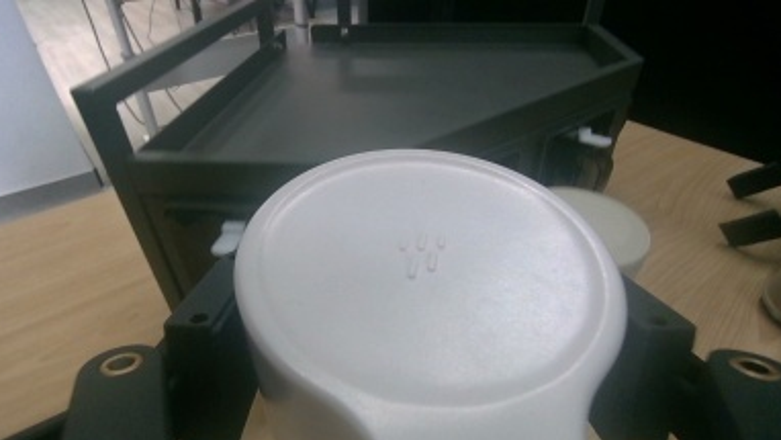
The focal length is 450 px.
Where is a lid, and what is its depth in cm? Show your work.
Pixel: (426, 277)
Edges: (242, 320), (626, 320)
Span in pixels = 626 - 242 = 384 px
Real span ~ 5.8 cm
Depth = focal length * real span / span in pixels = 450 * 5.8 / 384 = 6.8 cm
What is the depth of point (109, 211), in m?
0.422
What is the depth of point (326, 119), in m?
0.292
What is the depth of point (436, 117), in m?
0.292
